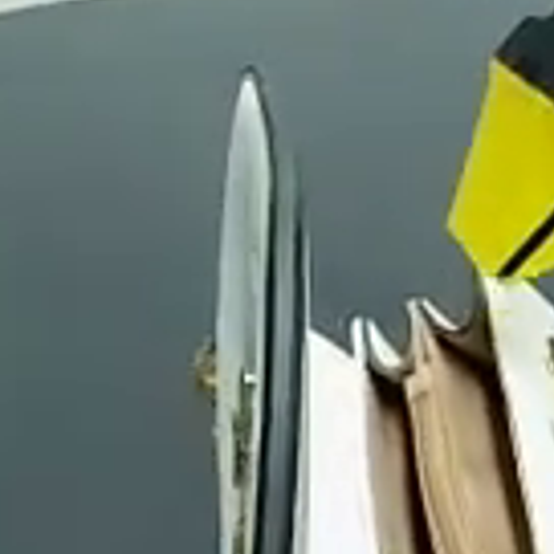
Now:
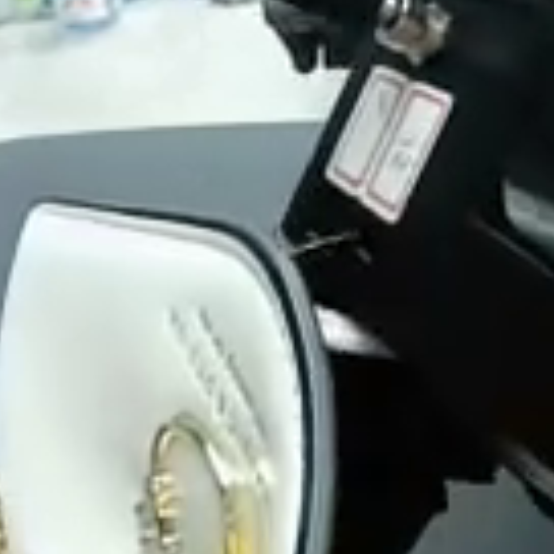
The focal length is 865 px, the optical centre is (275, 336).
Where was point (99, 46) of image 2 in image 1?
out of view
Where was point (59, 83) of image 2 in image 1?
out of view
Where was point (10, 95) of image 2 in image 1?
out of view
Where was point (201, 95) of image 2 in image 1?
out of view
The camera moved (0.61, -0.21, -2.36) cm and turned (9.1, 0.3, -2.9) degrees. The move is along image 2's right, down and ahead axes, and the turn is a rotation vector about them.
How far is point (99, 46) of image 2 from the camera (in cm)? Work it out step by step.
Match in image 1: out of view, so can't triangulate
Estimated depth ≈ 343.0 cm
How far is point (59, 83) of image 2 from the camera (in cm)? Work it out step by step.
Match in image 1: out of view, so can't triangulate
Estimated depth ≈ 312.5 cm
